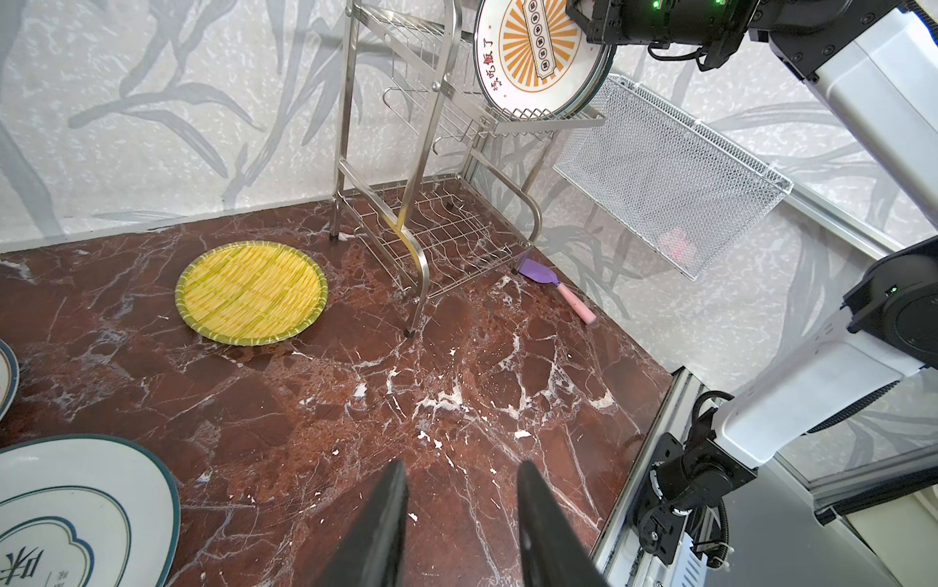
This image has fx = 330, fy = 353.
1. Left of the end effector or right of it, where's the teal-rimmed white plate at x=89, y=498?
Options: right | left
left
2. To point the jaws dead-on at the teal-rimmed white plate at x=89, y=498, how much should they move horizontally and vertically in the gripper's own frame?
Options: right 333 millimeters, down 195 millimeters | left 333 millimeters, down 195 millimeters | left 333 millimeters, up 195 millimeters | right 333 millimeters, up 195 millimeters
left 333 millimeters, down 195 millimeters
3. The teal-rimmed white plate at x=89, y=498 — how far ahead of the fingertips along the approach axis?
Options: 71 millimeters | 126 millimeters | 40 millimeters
126 millimeters
